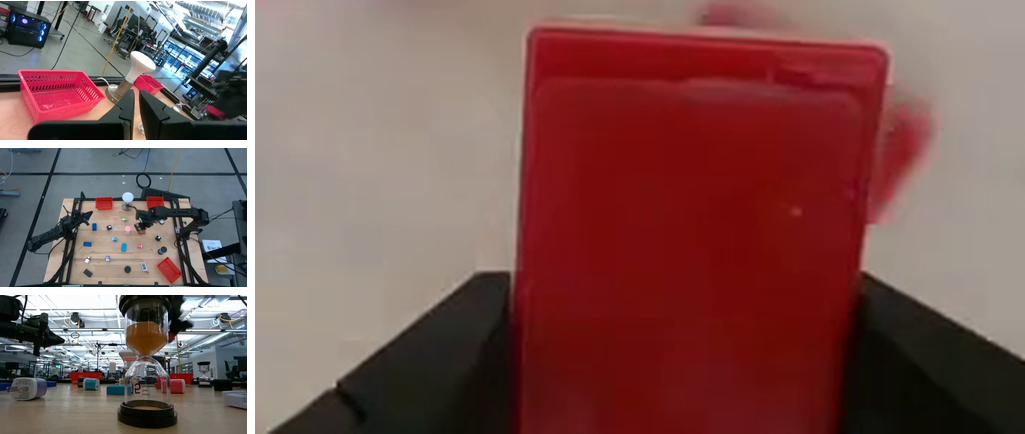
> Checking: how far is the flat red block seen at (677, 304) from my camera right now? Roughly is fine.
Approx. 4 inches
> Checking: how far is pixel (819, 1) from my camera right now? Roughly is fine.
Approx. 9 inches
> Checking: how far is pixel (541, 347) from my camera right now? Roughly is fine.
Approx. 4 inches
> Checking: how far is pixel (477, 217) from my camera right now? Roughly is fine.
Approx. 10 inches
